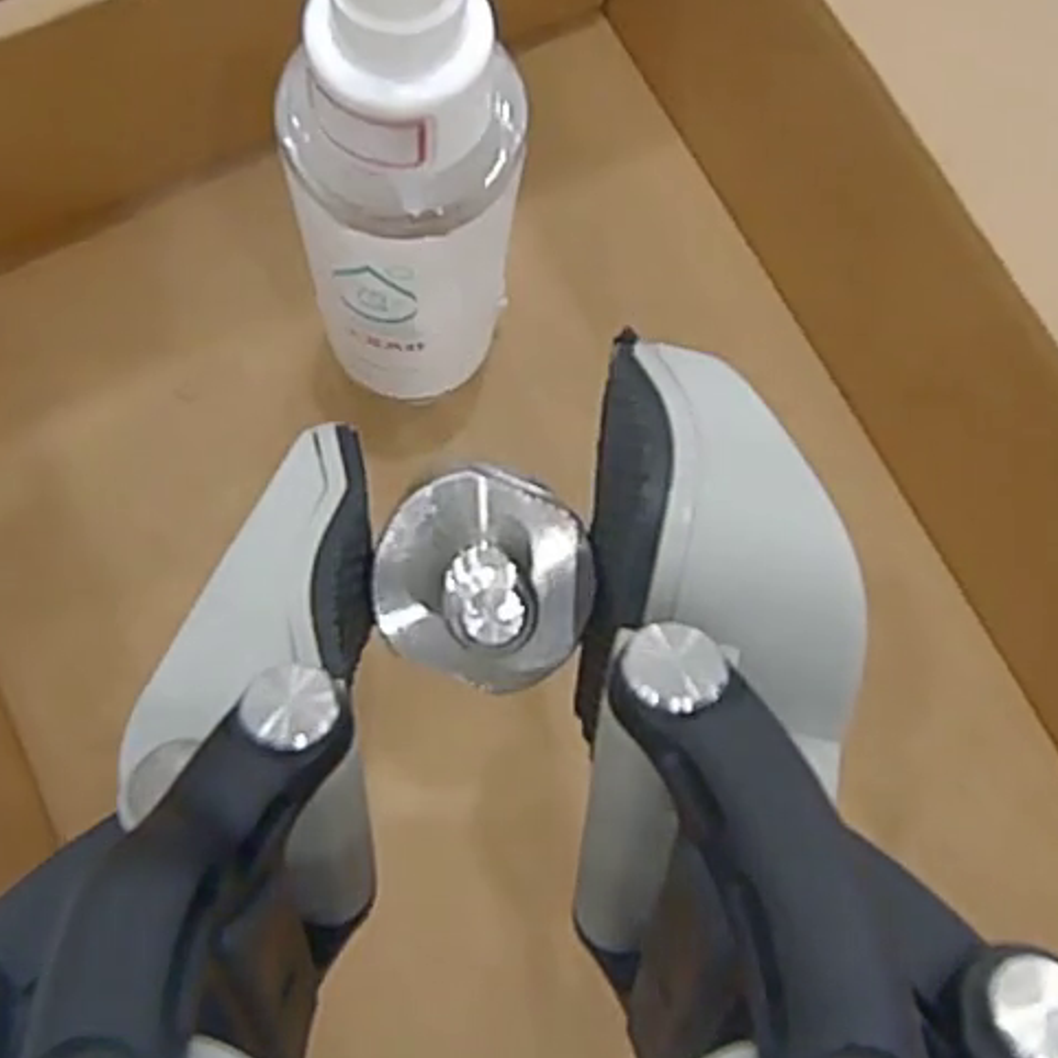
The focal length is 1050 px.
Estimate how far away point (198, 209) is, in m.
0.255
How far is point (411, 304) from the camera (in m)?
0.188
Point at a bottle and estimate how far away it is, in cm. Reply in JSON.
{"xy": [404, 99], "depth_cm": 14.0}
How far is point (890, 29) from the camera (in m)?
0.209
